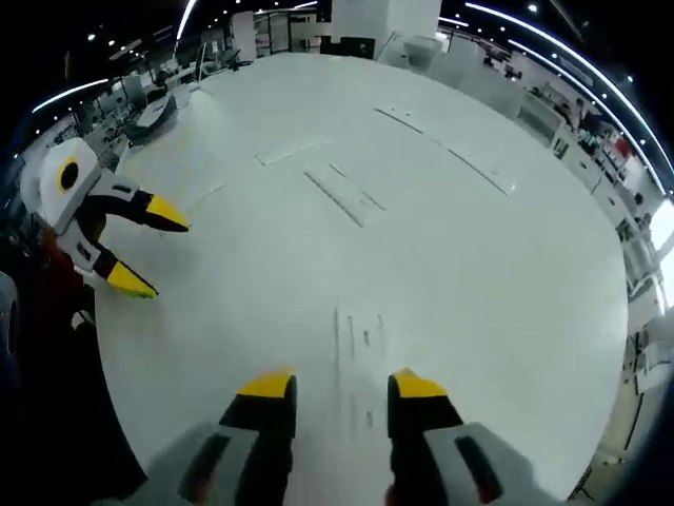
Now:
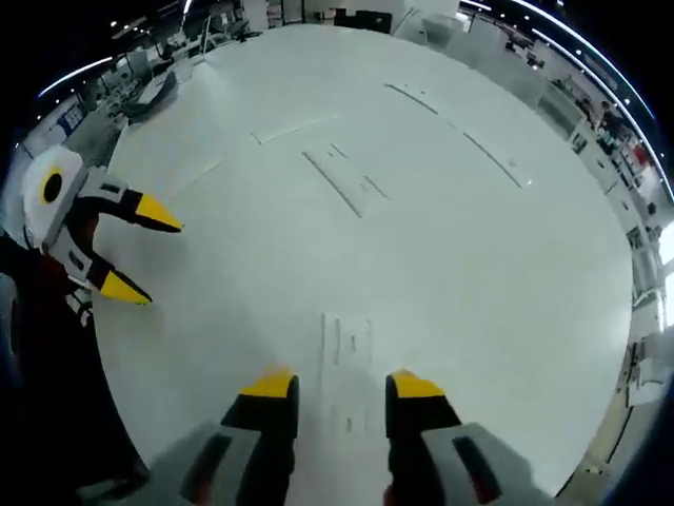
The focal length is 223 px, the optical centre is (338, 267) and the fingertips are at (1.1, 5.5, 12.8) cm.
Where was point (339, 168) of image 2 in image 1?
[339, 186]
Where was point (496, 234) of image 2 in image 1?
[486, 236]
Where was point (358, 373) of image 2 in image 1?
[373, 368]
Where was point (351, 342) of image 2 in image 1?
[364, 337]
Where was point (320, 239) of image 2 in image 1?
[326, 247]
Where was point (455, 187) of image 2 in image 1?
[444, 197]
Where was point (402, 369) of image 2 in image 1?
[404, 369]
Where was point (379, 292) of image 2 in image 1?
[385, 291]
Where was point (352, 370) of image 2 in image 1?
[367, 365]
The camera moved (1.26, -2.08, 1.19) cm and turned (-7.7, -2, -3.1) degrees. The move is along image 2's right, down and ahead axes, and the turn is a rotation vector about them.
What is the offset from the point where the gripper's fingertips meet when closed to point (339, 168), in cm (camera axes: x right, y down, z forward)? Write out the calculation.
In image 1: (339, 186)
Lens distortion: too large to triangulate
Depth by eye ≈ 20.3 cm
Right of the camera ≈ 0.1 cm
Down from the camera ≈ -9.8 cm
From the fingertips = (right, down, depth) - fingertips = (0.1, -9.8, 20.3) - (1.1, 5.5, 12.8) = (-1.0, -15.3, 7.5) cm
Between the fingers? no
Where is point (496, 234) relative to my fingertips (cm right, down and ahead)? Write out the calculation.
In image 1: (486, 236)
Lens distortion: too large to triangulate
Depth by eye ≈ 18.1 cm
Right of the camera ≈ 15.8 cm
Down from the camera ≈ -3.3 cm
From the fingertips = (right, down, depth) - fingertips = (15.8, -3.3, 18.1) - (1.1, 5.5, 12.8) = (14.7, -8.8, 5.3) cm
Between the fingers? no
